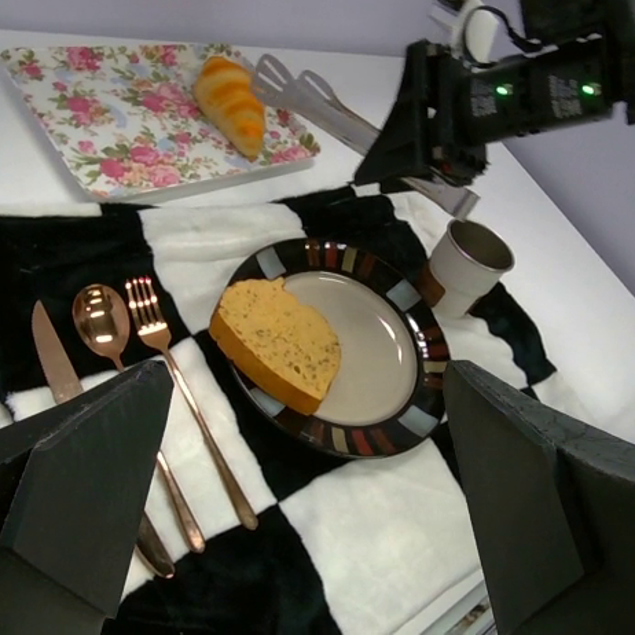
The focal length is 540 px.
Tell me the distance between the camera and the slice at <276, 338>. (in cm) 42.4 centimetres
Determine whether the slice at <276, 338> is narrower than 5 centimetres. no
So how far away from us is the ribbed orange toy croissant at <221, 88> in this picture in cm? 59.3 centimetres
